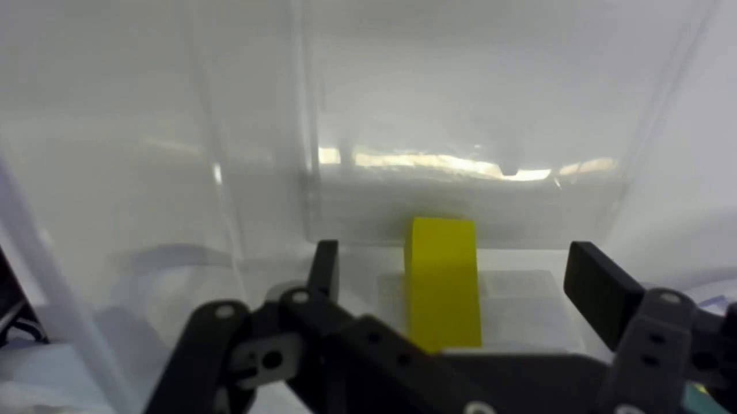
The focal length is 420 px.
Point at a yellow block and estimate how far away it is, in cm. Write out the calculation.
Location: (443, 281)
Opposite edges: (405, 285), (477, 281)
Span in pixels = √((477 - 405)² + (285 - 281)²) = 72 px
Real span ≈ 2.9 cm
Distance from the camera = focal length × real span / span in pixels = 420 × 2.9 / 72 = 16.9 cm
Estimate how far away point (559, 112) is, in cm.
16.8
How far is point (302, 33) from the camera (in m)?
0.147
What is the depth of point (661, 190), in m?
0.192
